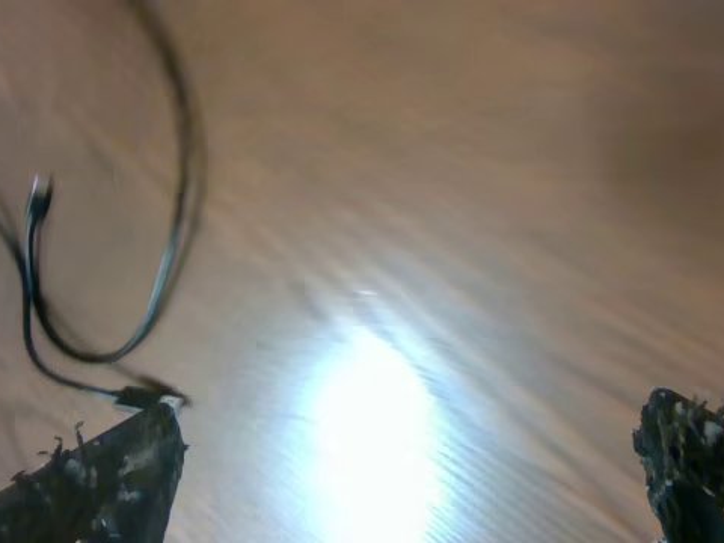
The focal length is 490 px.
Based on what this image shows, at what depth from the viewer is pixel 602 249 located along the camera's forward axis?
0.198 meters

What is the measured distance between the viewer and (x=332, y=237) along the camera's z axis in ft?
0.824

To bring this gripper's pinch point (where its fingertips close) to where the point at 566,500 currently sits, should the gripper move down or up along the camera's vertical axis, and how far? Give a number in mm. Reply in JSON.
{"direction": "down", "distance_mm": 69}

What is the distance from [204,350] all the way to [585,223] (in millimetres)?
220

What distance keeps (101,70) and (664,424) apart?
34.1cm

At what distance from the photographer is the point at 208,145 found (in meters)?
0.278

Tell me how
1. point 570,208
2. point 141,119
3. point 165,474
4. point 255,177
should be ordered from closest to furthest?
point 165,474, point 570,208, point 255,177, point 141,119

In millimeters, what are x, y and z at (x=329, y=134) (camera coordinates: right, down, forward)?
(-16, -68, 246)

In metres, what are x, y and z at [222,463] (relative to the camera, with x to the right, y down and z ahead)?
(-0.083, 0.115, 0.298)

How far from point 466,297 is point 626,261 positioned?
0.228 feet

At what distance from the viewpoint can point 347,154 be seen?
0.796 feet

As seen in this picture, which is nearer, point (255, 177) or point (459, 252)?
point (459, 252)

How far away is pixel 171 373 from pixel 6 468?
196mm

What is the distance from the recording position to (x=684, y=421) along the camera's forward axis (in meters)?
0.081

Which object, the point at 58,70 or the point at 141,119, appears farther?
the point at 58,70

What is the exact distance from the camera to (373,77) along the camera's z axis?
0.233 m

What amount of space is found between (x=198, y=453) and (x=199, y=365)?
5.6 centimetres

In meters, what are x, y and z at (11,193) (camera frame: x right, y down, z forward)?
(-0.243, -0.054, 0.355)

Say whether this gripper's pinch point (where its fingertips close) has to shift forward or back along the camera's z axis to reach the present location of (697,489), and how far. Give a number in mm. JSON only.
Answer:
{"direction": "back", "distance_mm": 17}

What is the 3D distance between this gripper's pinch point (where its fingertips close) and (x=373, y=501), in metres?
0.184

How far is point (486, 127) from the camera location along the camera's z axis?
21.3 cm

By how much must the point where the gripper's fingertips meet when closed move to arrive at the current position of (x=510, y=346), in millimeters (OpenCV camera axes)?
(61, -1, 123)

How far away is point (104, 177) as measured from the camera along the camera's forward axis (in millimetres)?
314

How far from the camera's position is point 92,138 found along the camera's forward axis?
1.034 ft

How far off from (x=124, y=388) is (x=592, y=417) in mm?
281

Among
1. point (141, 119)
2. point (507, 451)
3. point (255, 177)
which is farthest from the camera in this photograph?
point (141, 119)

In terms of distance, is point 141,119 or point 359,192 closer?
point 359,192
